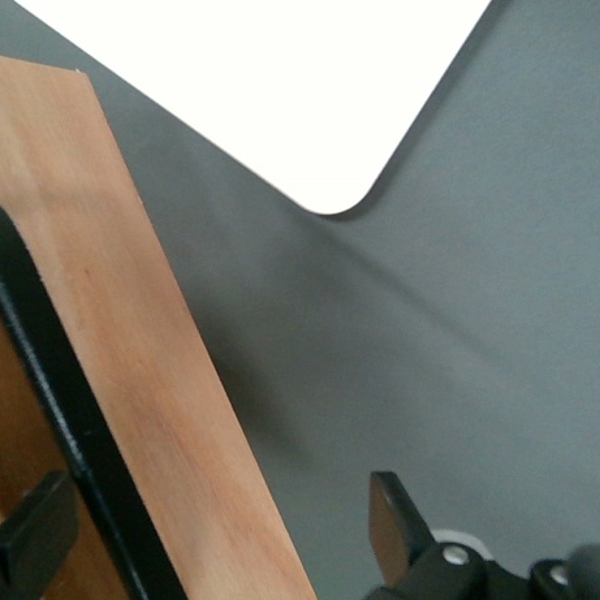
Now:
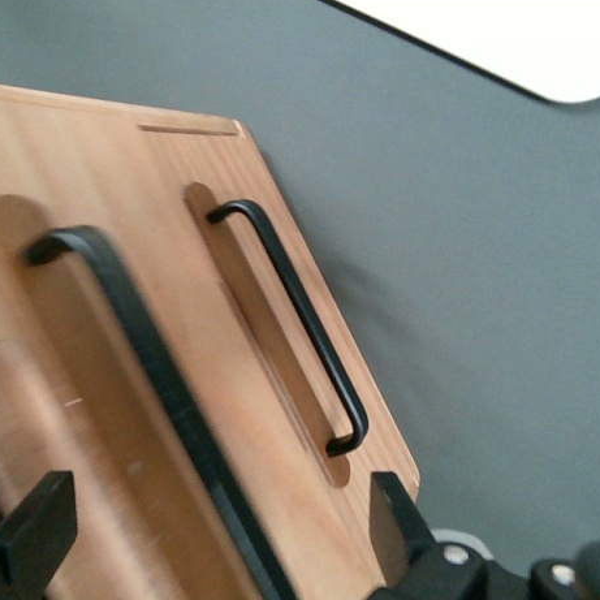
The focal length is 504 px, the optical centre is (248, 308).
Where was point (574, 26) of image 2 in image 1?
[323, 147]
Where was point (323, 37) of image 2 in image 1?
[140, 122]
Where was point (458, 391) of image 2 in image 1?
[253, 442]
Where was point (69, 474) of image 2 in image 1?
on the gripper
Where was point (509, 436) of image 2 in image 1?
[293, 485]
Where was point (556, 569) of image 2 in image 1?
on the gripper
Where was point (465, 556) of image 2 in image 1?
on the gripper
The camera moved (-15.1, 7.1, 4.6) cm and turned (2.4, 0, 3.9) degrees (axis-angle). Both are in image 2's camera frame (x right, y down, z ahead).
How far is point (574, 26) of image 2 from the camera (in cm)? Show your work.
Match in image 1: (323, 147)
Lens distortion: small
With the camera's turn undone = (323, 147) rotated by (-2.4, 0, -3.9) degrees = (312, 165)
Disparity in x = 312 - 574 = -262 px
Pixels from centre = 312 - 248 = 64 px
Depth = (focal length * move right - pixels from centre * move ahead) / disparity = (504 * (-15.1) - 64 * 4.6) / (-262) = (-7610.4 - 294.4) / (-262) = -7904.8 / (-262) = 30.2 cm
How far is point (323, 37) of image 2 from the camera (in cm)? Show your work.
Match in image 1: (140, 122)
Lens distortion: small
With the camera's turn undone = (140, 122) rotated by (-2.4, 0, -3.9) degrees = (130, 153)
Disparity in x = 130 - 323 = -193 px
Pixels from centre = 130 - 248 = -118 px
Depth = (focal length * move right - pixels from centre * move ahead) / disparity = (504 * (-15.1) - (-118) * 4.6) / (-193) = (-7610.4 - (-542.8)) / (-193) = -7067.6 / (-193) = 36.6 cm
